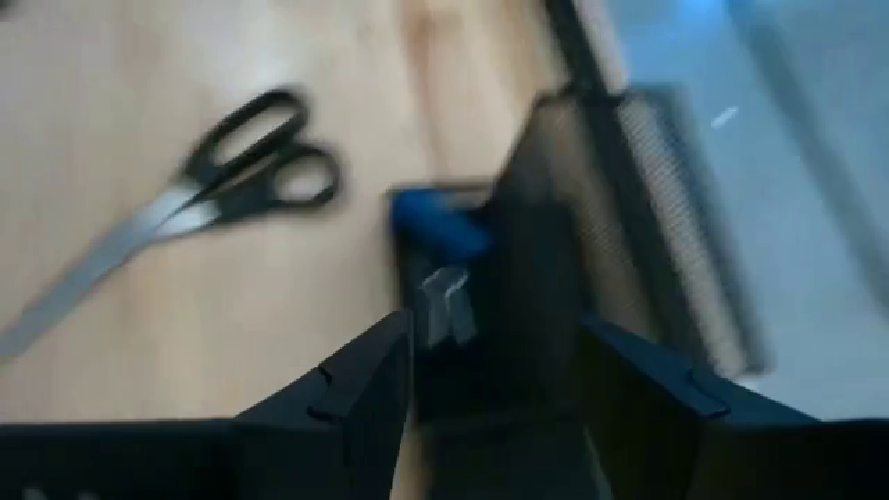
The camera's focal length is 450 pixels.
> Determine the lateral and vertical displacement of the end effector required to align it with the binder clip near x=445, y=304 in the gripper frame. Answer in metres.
The gripper should go 0.014 metres to the left and 0.048 metres down.
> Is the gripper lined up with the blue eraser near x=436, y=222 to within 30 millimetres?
yes
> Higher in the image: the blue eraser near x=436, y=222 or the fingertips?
The blue eraser near x=436, y=222 is higher in the image.
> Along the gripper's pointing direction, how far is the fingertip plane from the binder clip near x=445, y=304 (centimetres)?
It's 10.4 centimetres.
